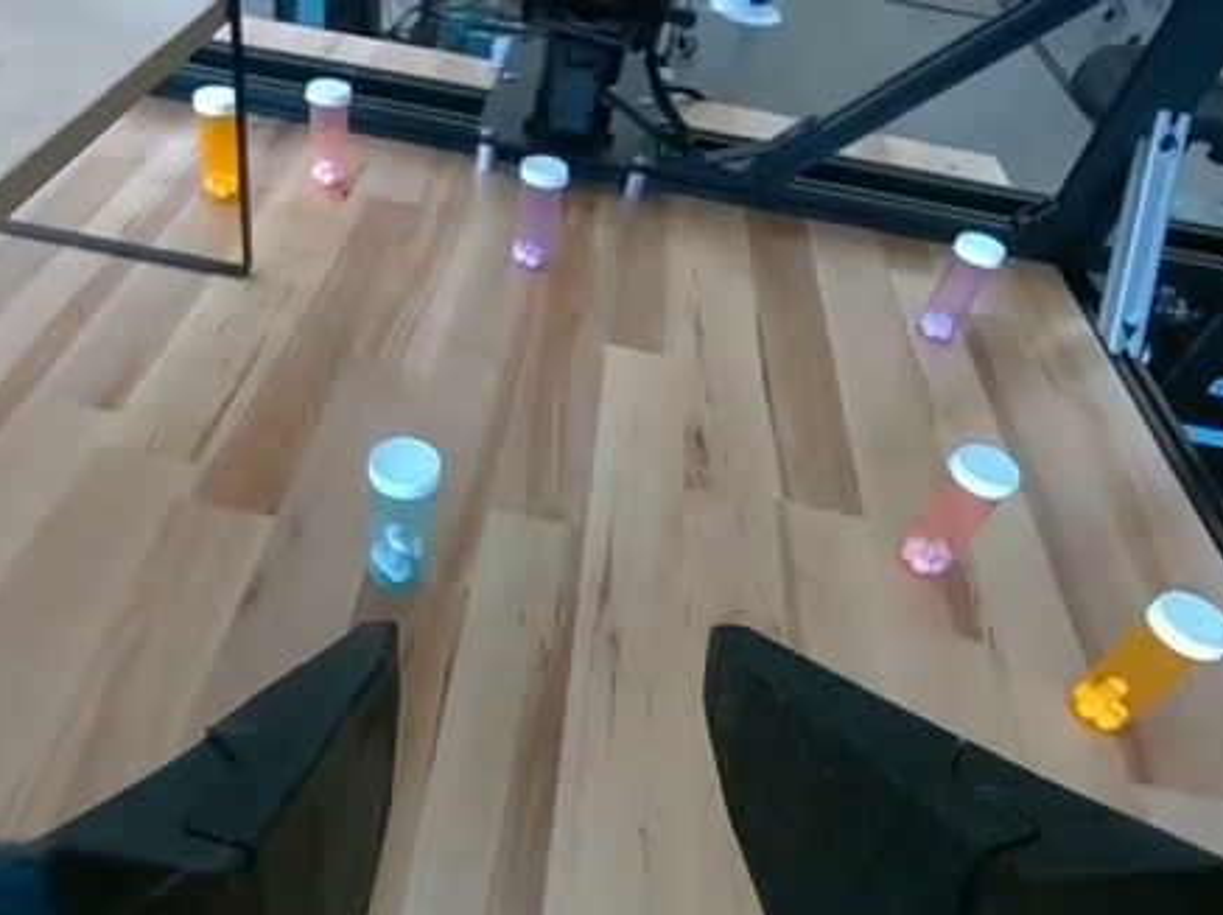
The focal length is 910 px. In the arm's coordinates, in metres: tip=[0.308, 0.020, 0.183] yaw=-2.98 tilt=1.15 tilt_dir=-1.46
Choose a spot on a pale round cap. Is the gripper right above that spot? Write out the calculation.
Pale round cap: at (1193, 628)
Going straight down, the gripper lands: below the picture
Error right in the picture ≈ 0.261 m
Error up in the picture ≈ 0.139 m
Picture right, in the arm's axes = (cos(yaw), sin(yaw)) = (cos(-2.98), sin(-2.98)) = (-0.987, -0.161)
Picture up, in the arm's axes = (-sin(yaw), cos(yaw)) = (0.161, -0.987)
Move = error right × picture right + error up × picture up = 0.261 × (-0.987, -0.161) + 0.139 × (0.161, -0.987) = (-0.235, -0.179) m
Target = tip + move = (0.308, 0.020) + (-0.235, -0.179) = (0.073, -0.159) m
Distance to move = √((-0.235)² + (-0.179)²) = 0.295 m
Lined up (within 0.02 m)? 0.295 ≥ 0.02, so no
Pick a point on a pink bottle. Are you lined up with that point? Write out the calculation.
Pink bottle: at (980, 479)
Going straight down, the gripper lands: below the picture
Error right in the picture ≈ 0.209 m
Error up in the picture ≈ 0.210 m
Picture right, in the arm's axes = (cos(yaw), sin(yaw)) = (cos(-2.98), sin(-2.98)) = (-0.987, -0.161)
Picture up, in the arm's axes = (-sin(yaw), cos(yaw)) = (0.161, -0.987)
Move = error right × picture right + error up × picture up = 0.209 × (-0.987, -0.161) + 0.210 × (0.161, -0.987) = (-0.172, -0.241) m
Target = tip + move = (0.308, 0.020) + (-0.172, -0.241) = (0.136, -0.221) m
Distance to move = √((-0.172)² + (-0.241)²) = 0.296 m
Lined up (within 0.02 m)? 0.296 ≥ 0.02, so no
